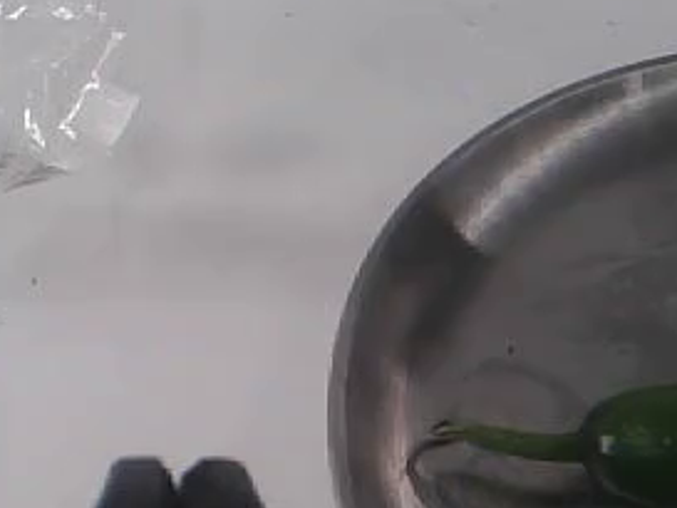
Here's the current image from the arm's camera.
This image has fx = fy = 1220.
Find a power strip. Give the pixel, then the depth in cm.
No power strip in this image.
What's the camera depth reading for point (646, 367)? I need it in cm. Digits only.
28.2
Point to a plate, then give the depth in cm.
(415, 278), 29.9 cm
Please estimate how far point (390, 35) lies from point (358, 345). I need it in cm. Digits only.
13.2
